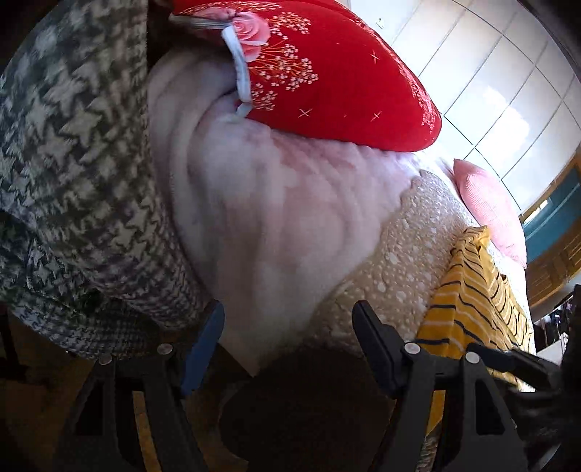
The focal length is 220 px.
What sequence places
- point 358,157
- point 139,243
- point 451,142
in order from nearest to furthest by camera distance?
point 139,243
point 358,157
point 451,142

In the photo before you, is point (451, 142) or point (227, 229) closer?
point (227, 229)

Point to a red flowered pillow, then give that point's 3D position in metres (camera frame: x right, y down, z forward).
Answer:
[327,72], at (0.042, -0.183, 0.185)

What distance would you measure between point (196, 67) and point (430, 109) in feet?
1.581

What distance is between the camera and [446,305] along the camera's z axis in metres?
0.179

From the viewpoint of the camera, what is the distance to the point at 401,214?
28.6 centimetres

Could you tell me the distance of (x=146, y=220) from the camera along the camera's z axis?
9.5cm

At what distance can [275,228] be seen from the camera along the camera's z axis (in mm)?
194

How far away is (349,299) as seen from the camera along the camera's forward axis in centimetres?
18.1

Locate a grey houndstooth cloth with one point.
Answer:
[73, 163]

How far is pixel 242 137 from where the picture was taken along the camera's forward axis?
227 millimetres

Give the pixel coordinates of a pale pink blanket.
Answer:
(261, 218)

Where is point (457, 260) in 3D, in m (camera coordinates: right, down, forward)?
(0.230, 0.022, 0.240)

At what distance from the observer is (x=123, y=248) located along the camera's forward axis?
87 millimetres

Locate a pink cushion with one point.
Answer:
[486, 203]

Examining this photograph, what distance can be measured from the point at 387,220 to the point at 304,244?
129 mm

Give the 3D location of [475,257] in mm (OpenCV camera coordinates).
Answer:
(307, 22, 273)

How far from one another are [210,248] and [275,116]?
172mm

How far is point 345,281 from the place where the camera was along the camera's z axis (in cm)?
18.7

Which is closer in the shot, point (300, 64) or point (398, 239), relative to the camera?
point (300, 64)

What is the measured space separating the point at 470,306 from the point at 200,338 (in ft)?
0.891
